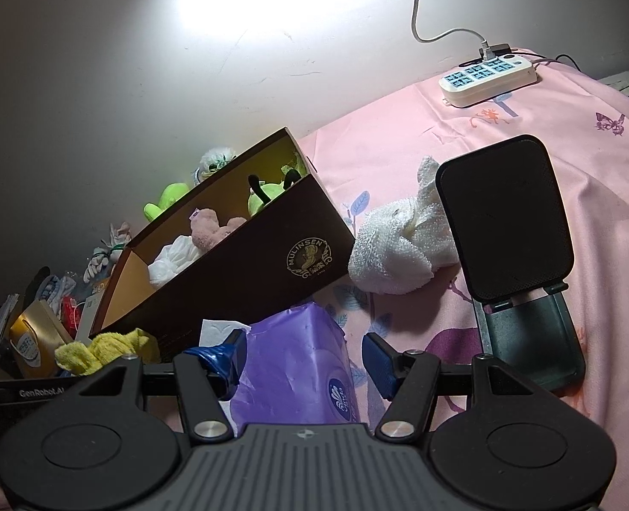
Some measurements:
Input: Tell me how far it is between the white towel at pixel column 397, row 254 and the black phone stand at pixel column 508, row 216.
A) 6.2 centimeters
B) 13.6 centimeters
C) 9.2 centimeters
D) 4.2 centimeters
Output: C
Input: Please determine whether the point at column 254, row 444 is closer to the camera than the black phone stand at pixel column 508, row 216.
A) Yes
B) No
Output: A
Input: I need to know: is the white towel at pixel column 397, row 254 nearer the camera than the purple tissue pack at pixel column 299, row 365 is?
A) No
B) Yes
Output: A
Input: Answer this for the image: the point at column 171, row 416 closer to the camera than the point at column 133, row 359?
A) No
B) Yes
Output: A
Input: Answer this for the image: the point at column 45, row 230 closer to the camera than the point at column 285, row 412?
A) No
B) Yes
Output: A
